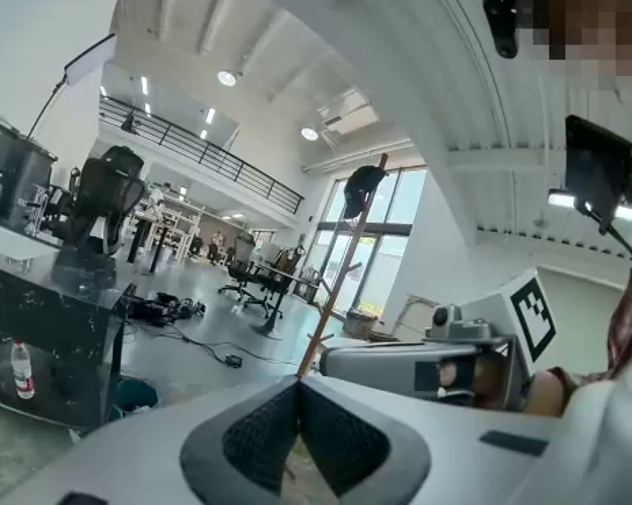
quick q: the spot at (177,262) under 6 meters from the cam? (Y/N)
Y
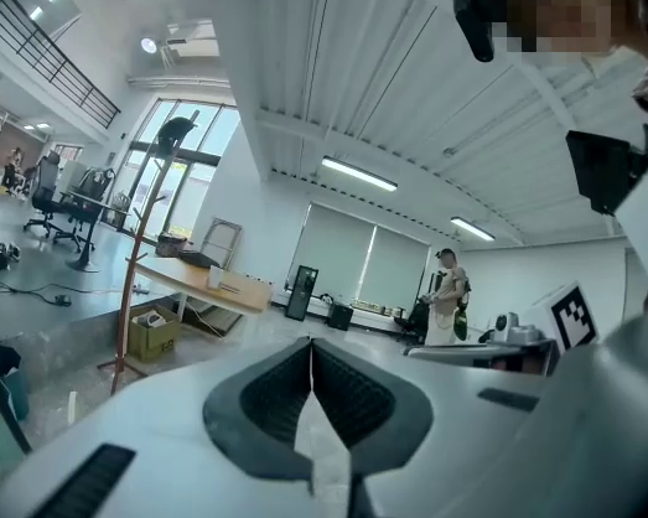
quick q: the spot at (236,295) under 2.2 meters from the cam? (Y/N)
Y
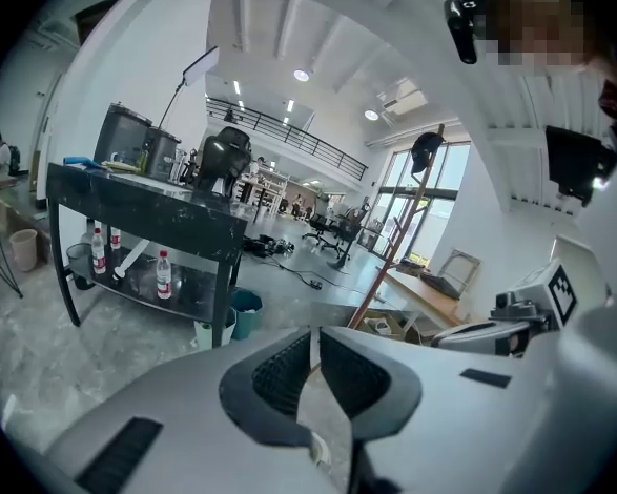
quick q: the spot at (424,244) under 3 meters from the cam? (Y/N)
N
